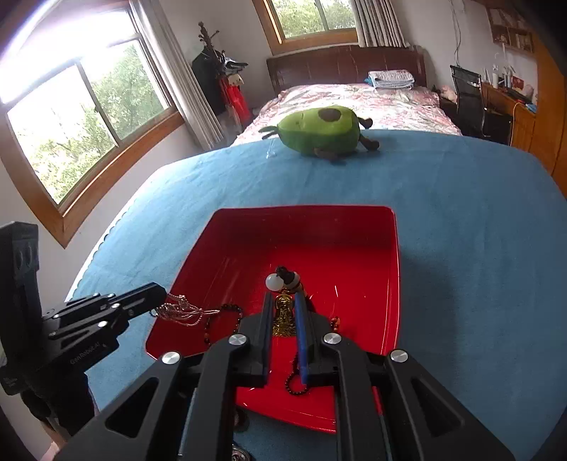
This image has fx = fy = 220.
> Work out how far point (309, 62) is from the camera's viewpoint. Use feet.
Around 5.9 ft.
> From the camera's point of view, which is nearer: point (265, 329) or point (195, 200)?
Point (265, 329).
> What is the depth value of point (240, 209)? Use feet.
Around 1.0 ft.
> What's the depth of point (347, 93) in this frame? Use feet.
Around 5.3 ft.
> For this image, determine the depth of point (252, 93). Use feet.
Around 7.3 ft.
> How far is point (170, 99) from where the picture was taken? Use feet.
Around 4.8 ft.
